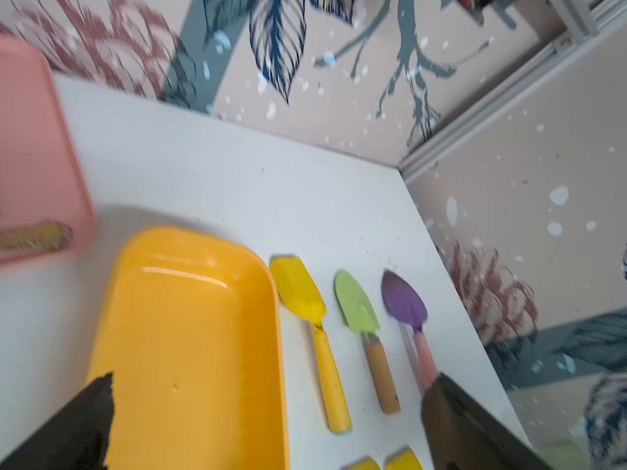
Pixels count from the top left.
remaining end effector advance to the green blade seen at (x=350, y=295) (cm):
32.1
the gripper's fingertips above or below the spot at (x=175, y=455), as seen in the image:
above
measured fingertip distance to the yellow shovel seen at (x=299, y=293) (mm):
324
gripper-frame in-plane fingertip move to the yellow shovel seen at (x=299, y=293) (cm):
right by 3.4 / down by 19.2
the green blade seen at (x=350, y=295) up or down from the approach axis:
down
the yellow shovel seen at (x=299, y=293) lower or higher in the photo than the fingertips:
higher
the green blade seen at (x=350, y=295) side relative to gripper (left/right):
right
